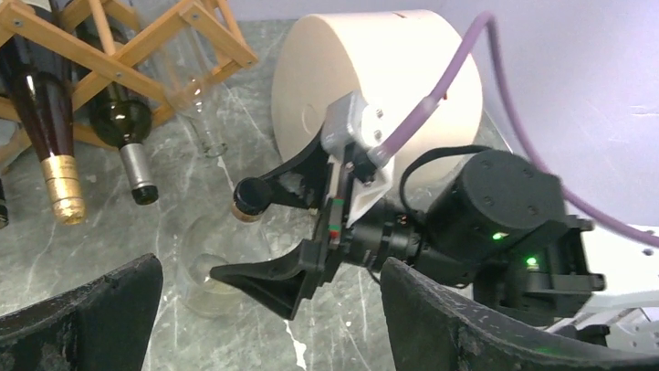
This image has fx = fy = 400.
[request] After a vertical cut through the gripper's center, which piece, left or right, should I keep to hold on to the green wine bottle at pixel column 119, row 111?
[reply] left
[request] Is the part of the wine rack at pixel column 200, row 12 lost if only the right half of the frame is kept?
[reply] yes
